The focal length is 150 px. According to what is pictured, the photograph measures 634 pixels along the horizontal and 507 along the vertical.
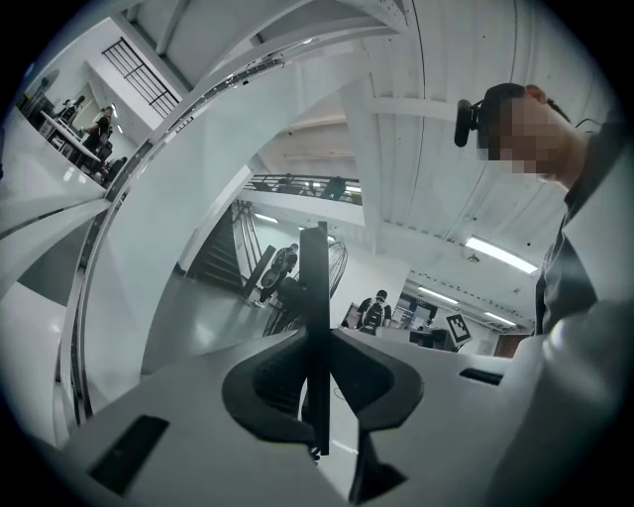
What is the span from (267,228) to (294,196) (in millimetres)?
1540

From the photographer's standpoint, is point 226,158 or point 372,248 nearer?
point 226,158

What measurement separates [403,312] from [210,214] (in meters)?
5.97

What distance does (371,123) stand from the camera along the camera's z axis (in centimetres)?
117.7

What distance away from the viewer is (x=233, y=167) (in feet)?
1.43

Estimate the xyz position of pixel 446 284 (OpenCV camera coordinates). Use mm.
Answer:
(3564, 857, 3307)

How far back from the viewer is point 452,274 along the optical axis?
110.60 inches

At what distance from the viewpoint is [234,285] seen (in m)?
2.88

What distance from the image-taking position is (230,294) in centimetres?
267.9

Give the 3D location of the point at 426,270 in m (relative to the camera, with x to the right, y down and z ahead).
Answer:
(2.800, 0.441, 3.296)

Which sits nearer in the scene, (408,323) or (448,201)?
(448,201)

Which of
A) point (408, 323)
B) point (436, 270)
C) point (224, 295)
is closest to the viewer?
point (224, 295)

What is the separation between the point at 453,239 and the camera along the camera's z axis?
6.639ft

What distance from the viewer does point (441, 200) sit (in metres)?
1.61

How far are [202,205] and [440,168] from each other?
2137 mm

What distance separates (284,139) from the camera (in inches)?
203.52

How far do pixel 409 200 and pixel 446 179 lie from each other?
638 millimetres

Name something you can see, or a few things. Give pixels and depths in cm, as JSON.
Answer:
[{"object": "handset", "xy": [314, 278], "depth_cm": 10.1}]
